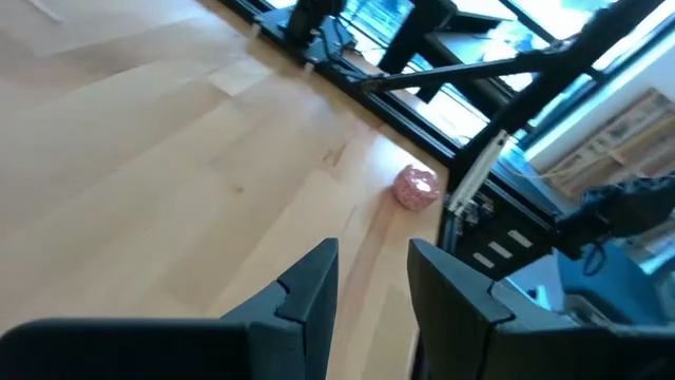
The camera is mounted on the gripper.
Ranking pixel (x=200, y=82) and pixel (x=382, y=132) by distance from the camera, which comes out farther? Pixel (x=382, y=132)
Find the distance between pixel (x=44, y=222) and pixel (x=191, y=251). ~104 mm
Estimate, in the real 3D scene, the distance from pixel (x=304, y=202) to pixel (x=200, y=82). ~205 mm
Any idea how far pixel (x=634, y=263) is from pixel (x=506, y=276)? ~1351 mm
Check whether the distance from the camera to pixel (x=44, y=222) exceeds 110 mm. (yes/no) Yes
